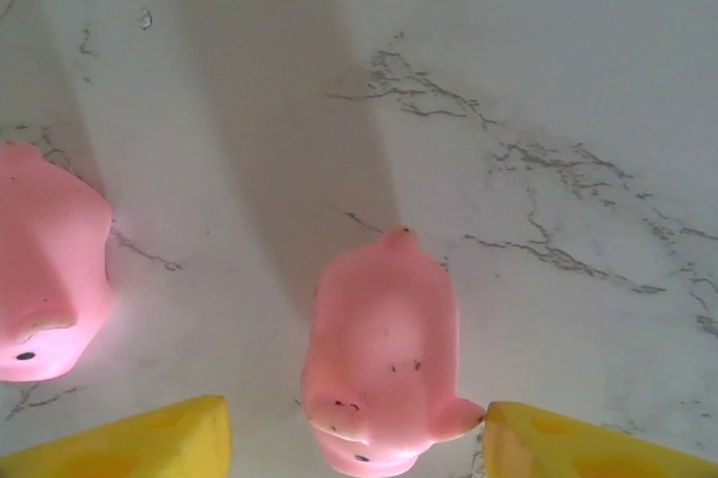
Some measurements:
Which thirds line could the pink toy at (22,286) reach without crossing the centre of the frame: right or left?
left
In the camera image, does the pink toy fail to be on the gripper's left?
no
